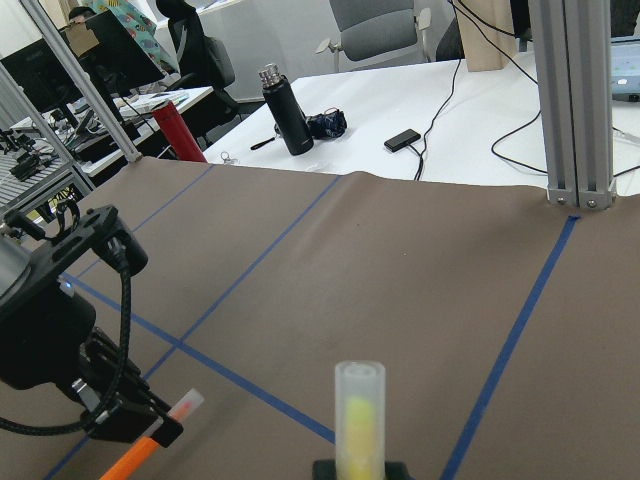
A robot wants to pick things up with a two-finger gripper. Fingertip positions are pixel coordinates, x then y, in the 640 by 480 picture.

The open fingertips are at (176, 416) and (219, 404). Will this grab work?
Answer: Yes

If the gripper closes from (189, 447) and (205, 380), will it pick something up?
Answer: Yes

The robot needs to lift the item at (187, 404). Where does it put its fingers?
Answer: [[182, 414], [211, 408]]

